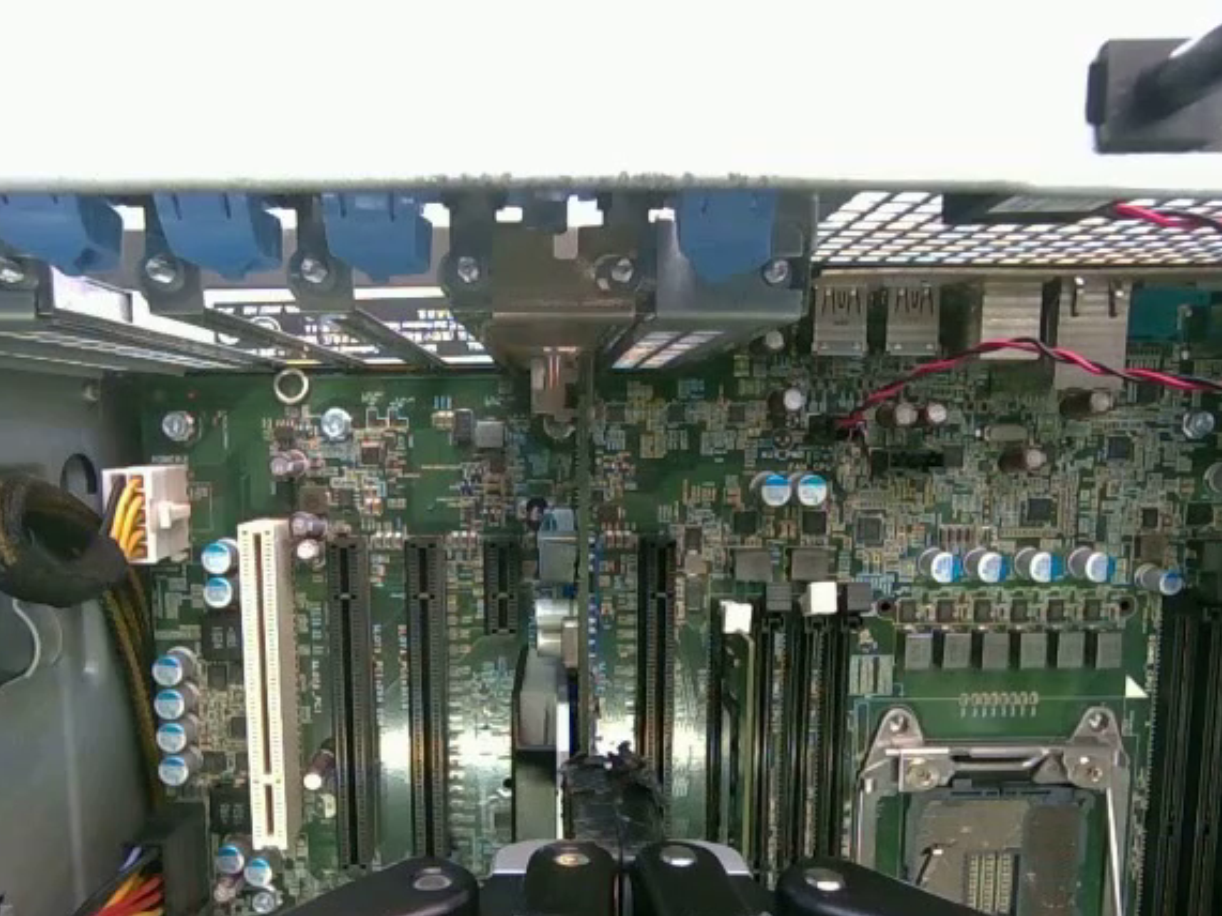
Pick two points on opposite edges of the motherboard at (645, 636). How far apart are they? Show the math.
Real size ~ 27.5 cm
Edge pixels: (154, 619), (1161, 655)
Size in the image = sqrt((1161 - 154)**2 + (655 - 619)**2) = 1008 px
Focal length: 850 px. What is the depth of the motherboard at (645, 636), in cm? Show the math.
Depth = focal length * real size / size in the image = 850 * 27.5 / 1008 = 23.2 cm
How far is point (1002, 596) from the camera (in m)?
0.227
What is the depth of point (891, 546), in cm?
22.6
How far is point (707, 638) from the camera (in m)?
0.227
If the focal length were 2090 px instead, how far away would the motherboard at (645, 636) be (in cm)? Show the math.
Depth = focal length * real size / size in the image = 2090 * 27.5 / 1008 = 57.0 cm
